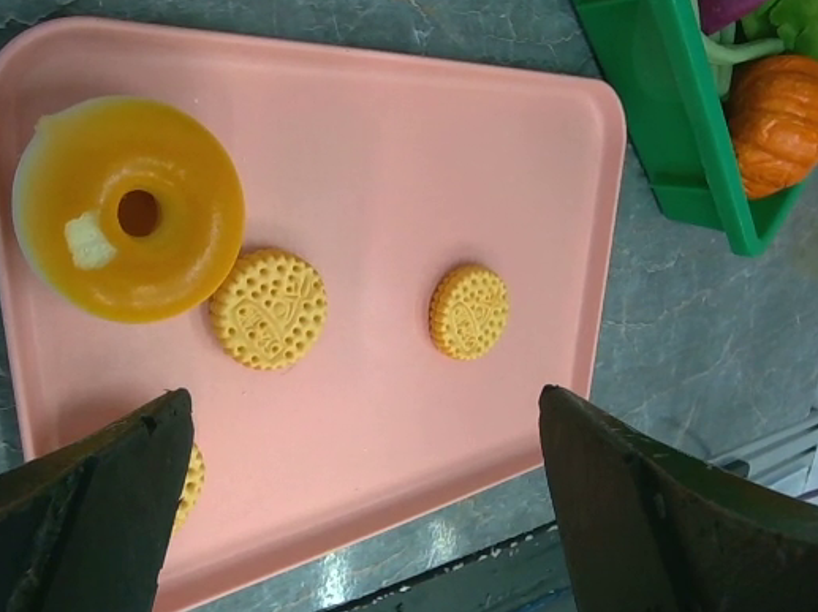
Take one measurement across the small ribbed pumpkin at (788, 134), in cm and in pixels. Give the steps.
Real size: about 7.0 cm
Edge pixels: (770, 56), (800, 180)
Apparent size = sqrt((800 - 770)^2 + (180 - 56)^2) = 128 px
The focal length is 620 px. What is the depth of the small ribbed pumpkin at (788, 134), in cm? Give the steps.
Depth = focal length * real size / apparent size = 620 * 7.0 / 128 = 33.9 cm
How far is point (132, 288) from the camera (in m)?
0.183
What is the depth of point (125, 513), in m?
0.109
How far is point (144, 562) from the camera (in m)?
0.119
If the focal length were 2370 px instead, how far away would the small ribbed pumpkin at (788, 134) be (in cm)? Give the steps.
Depth = focal length * real size / apparent size = 2370 * 7.0 / 128 = 129.6 cm
